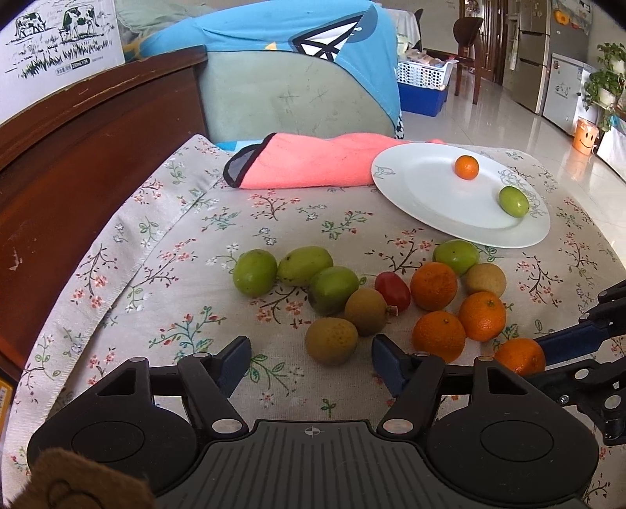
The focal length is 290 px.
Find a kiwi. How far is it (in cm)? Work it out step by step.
Location: (366, 310)
Endpoints: (351, 295), (383, 327)
Apparent span = √((383 - 351)² + (327 - 295)²) = 45 px
Actual span ≈ 2.7 cm
Distance = focal length · actual span / apparent span = 290 · 2.7 / 45 = 17.4 cm
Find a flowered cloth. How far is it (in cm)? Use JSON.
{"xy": [153, 290], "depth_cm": 21.5}
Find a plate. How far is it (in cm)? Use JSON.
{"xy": [416, 175], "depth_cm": 29.9}
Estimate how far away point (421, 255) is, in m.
0.221
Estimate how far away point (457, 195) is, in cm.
27.4
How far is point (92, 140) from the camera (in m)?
0.202
